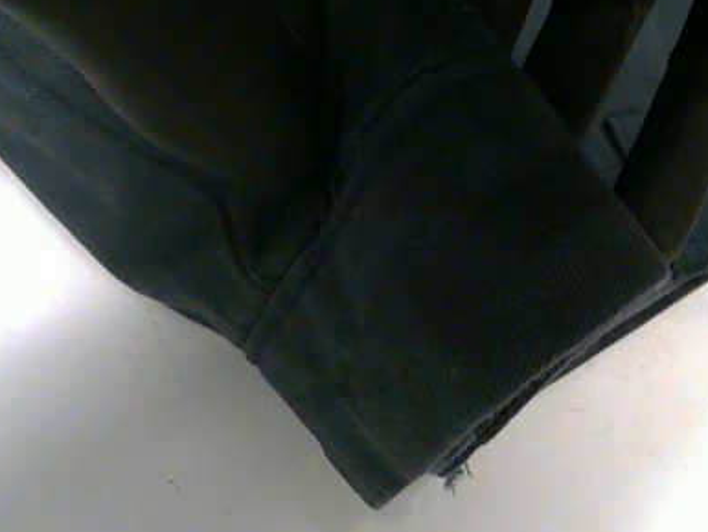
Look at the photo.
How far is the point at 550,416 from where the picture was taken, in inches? 7.5 in
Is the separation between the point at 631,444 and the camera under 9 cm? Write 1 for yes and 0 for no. 0
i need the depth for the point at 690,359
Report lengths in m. 0.213 m
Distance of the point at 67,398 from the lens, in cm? 15.5 cm
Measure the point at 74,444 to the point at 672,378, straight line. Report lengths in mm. 160 mm
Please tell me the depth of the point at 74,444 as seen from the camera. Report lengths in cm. 15.3 cm
